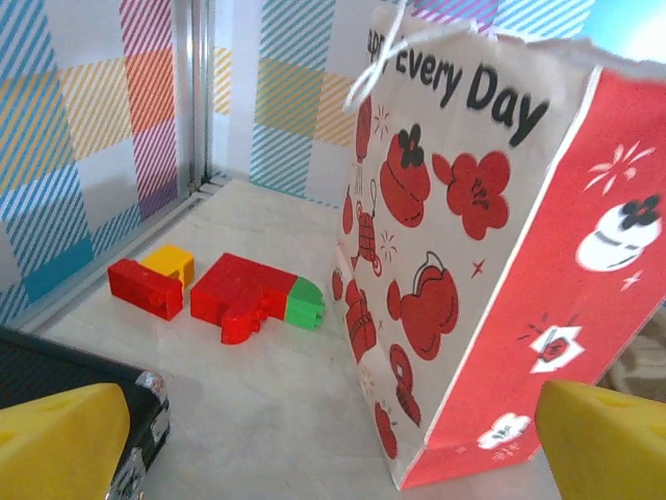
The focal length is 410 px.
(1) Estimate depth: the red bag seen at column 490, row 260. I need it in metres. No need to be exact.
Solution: The depth is 0.18 m.
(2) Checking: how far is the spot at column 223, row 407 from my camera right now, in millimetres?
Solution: The spot at column 223, row 407 sits about 297 mm away.
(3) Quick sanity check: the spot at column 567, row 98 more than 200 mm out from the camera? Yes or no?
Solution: no
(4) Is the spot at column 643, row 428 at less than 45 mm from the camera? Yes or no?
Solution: no
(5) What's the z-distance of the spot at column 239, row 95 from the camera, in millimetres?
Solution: Somewhere near 553 mm.
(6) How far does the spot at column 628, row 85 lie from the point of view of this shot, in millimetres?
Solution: 131 mm from the camera.
